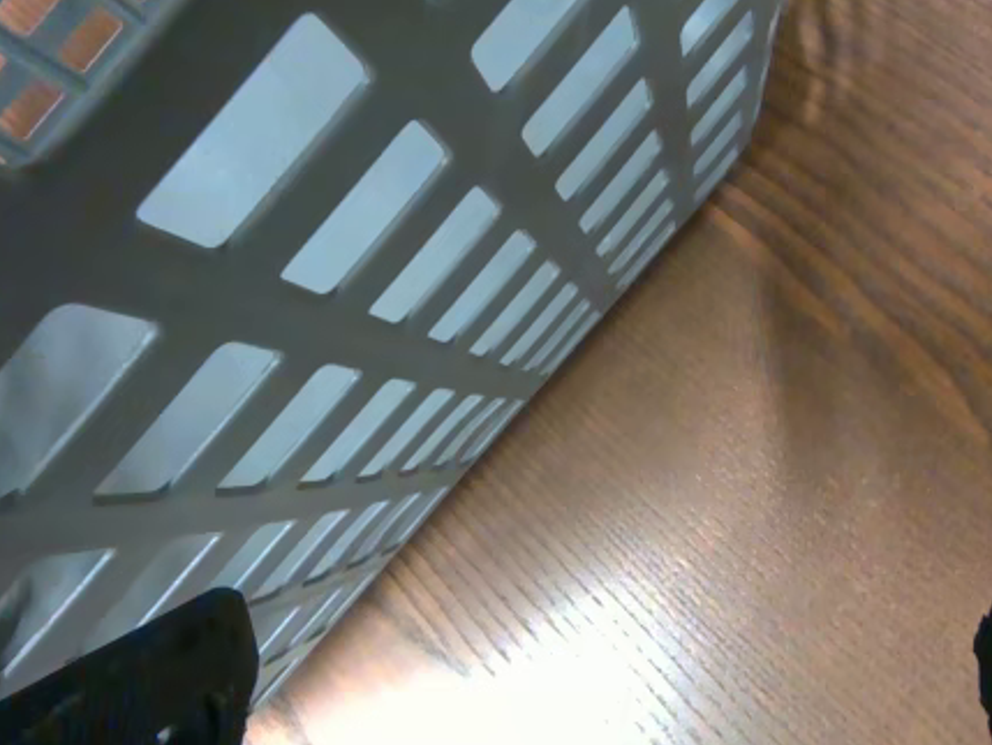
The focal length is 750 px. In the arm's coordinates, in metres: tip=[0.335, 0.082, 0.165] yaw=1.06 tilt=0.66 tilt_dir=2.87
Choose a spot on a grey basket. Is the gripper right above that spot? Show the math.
Grey basket: pixel (292, 183)
Going straight down, the gripper lands at: (694, 555)
Gap right in the image ≈ -0.031 m
Gap up in the image ≈ 0.050 m
Image right, in the arm's axes = (cos(yaw), sin(yaw)) = (cos(1.06), sin(1.06)) = (0.489, 0.872)
Image up, in the arm's axes = (-sin(yaw), cos(yaw)) = (-0.872, 0.489)
Move = gap right × image right + gap up × image up = -0.031 × (0.489, 0.872) + 0.050 × (-0.872, 0.489) = (-0.059, -0.003) m
Target = tip + move = (0.335, 0.082) + (-0.059, -0.003) = (0.276, 0.079) m
Distance to move = √((-0.059)² + (-0.003)²) = 0.059 m
Lined up (within 0.02 m)? 0.059 ≥ 0.02, so no
